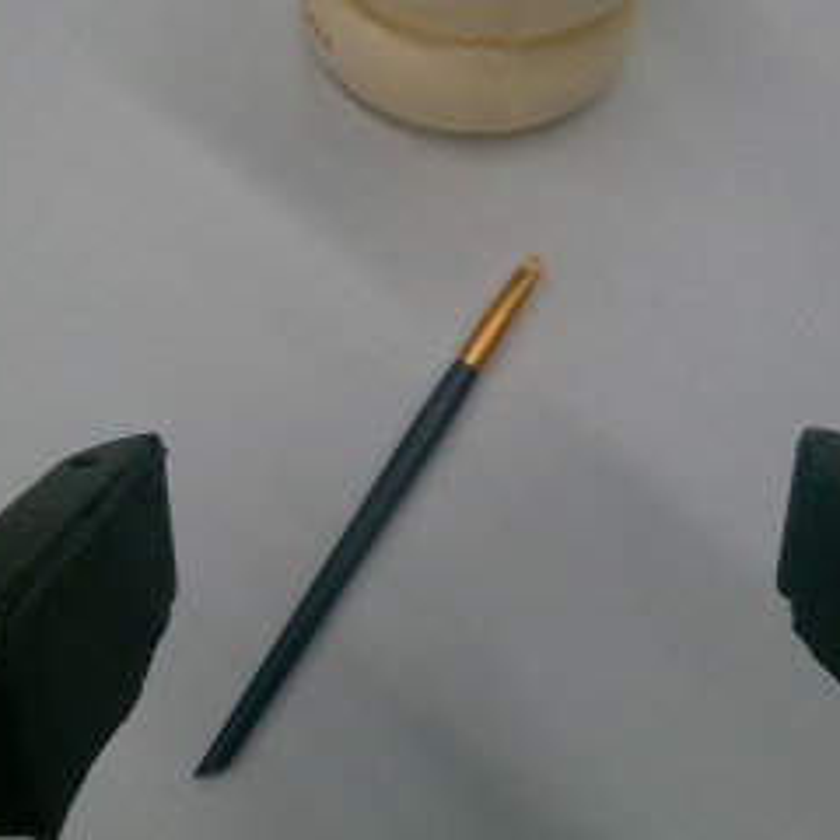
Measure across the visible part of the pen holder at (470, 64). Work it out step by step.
Real size ≈ 8.4 cm
Edge pixels: (327, 66), (617, 66)
Apparent size = 617 - 327 = 290 px
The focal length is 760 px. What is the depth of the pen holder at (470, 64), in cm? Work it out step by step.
Depth = focal length · real size / apparent size = 760 · 8.4 / 290 = 22.0 cm
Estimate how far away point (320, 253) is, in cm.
21.0
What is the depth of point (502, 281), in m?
0.21
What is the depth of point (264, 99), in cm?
23.2
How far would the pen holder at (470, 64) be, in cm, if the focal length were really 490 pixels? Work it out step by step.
Depth = focal length · real size / apparent size = 490 · 8.4 / 290 = 14.2 cm
